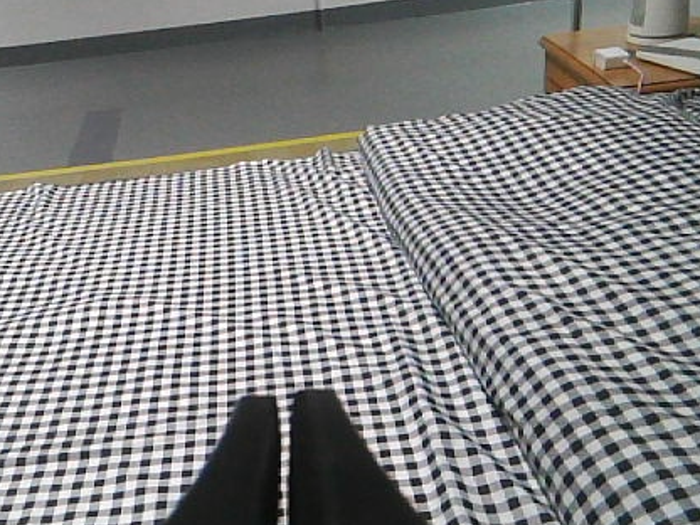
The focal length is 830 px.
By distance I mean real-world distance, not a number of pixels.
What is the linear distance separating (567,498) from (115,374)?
1.647 ft

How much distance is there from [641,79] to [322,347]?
108.5cm

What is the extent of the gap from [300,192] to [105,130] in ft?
7.59

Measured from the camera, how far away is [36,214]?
1.37 m

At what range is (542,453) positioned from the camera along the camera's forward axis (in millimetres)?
717

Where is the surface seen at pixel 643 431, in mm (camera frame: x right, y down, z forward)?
(225, 130, 671)

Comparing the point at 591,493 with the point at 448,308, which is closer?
the point at 591,493

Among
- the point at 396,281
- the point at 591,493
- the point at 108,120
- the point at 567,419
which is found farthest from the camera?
the point at 108,120

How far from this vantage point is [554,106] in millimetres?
1362

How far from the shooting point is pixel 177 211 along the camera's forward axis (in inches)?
52.42

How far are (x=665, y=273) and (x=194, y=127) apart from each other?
8.900 feet

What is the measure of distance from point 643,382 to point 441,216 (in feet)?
1.38

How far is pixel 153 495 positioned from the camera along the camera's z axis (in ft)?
2.45

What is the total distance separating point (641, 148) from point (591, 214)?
193mm

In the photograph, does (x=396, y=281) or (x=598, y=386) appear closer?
(x=598, y=386)

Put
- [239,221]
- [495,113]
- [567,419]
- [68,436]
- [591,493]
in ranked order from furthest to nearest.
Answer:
[495,113] > [239,221] > [68,436] > [567,419] > [591,493]

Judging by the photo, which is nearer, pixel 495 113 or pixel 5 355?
pixel 5 355

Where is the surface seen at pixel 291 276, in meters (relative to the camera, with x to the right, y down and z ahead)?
(-0.077, 0.019, 1.102)

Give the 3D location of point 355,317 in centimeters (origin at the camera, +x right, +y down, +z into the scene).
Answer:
(0.7, 6.6, 100.0)

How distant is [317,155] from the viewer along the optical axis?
151.0 cm

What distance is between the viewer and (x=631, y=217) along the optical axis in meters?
1.01

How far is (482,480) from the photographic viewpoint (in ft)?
2.42

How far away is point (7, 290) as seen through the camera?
112.4 centimetres
